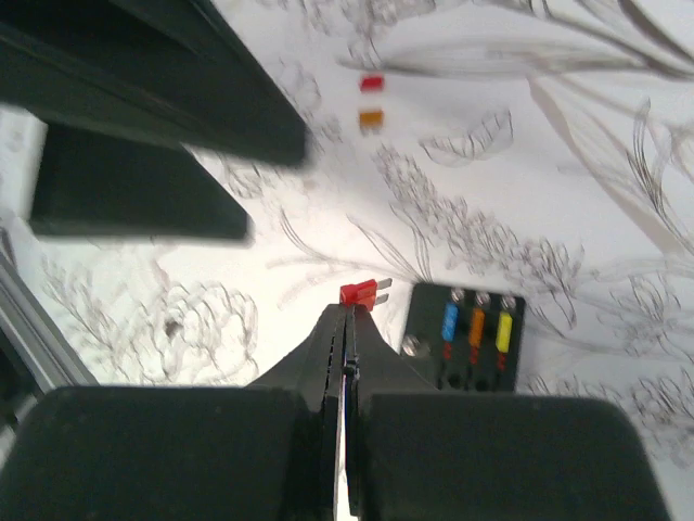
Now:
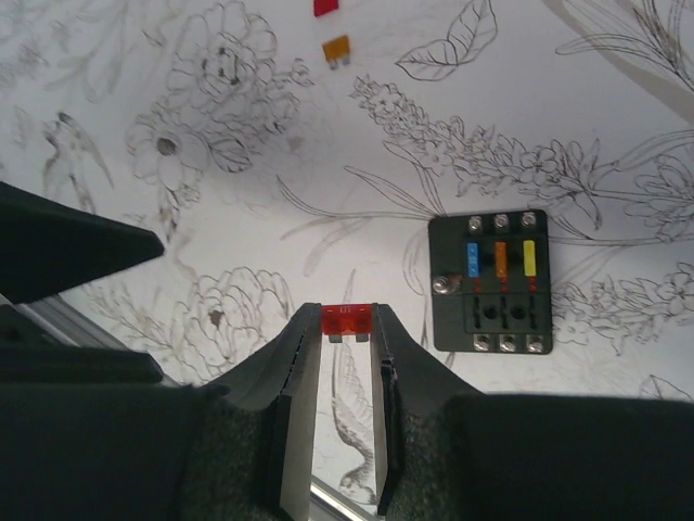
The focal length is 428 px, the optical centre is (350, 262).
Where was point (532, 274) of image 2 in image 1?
[504, 350]
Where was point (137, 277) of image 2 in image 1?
[107, 269]
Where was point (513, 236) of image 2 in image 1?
[492, 312]
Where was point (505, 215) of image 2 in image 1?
[488, 294]
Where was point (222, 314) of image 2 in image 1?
[180, 327]
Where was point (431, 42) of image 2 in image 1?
[454, 136]
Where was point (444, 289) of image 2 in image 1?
[413, 351]
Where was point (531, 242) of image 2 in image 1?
[509, 319]
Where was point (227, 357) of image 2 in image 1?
[167, 372]
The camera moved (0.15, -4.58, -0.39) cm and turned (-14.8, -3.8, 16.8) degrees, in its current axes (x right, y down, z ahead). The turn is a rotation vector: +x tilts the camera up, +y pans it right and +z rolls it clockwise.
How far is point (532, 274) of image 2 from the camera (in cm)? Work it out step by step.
Same point in image 1: (504, 350)
Lens distortion: small
Without the rotation = (504, 350) rotated by (14.8, 3.8, -16.8) degrees = (539, 187)
Shift in y = 187 - 274 = -87 px
Pixels from centre = 187 - 262 = -75 px
Depth = (focal length * move down - pixels from centre * move ahead) / shift = (428 * (-4.58) - (-75) * (-0.39)) / (-87) = (-1960.24 - 29.25) / (-87) = -1989.49 / (-87) = 22.9 cm
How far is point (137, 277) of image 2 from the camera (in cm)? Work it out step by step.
Same point in image 1: (107, 269)
Lens distortion: small
Without the rotation = (107, 269) rotated by (14.8, 3.8, -16.8) degrees = (137, 225)
Shift in y = 225 - 277 = -52 px
Pixels from centre = 225 - 262 = -37 px
Depth = (focal length * move down - pixels from centre * move ahead) / shift = (428 * (-4.58) - (-37) * (-0.39)) / (-52) = (-1960.24 - 14.43) / (-52) = -1974.67 / (-52) = 38.0 cm
